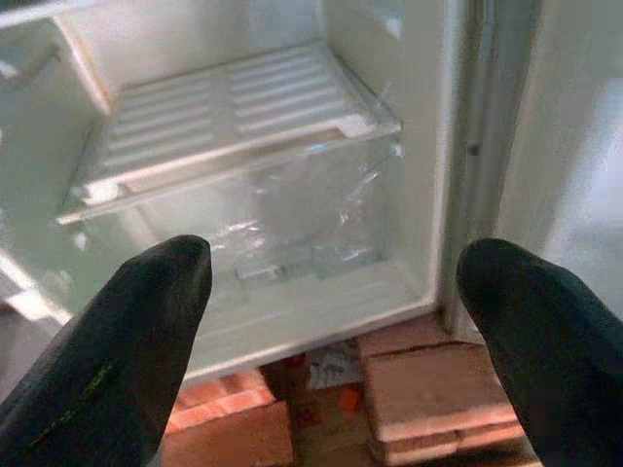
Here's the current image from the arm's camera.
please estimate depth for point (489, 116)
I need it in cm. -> Somewhere near 31.3cm.
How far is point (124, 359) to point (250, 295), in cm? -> Around 52.9cm, point to point.
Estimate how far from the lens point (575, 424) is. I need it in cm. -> Roughly 6.4cm from the viewpoint.
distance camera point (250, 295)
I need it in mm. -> Close to 579mm.
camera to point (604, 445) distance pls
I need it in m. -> Roughly 0.060m from the viewpoint.
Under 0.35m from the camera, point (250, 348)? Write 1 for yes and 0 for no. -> 0
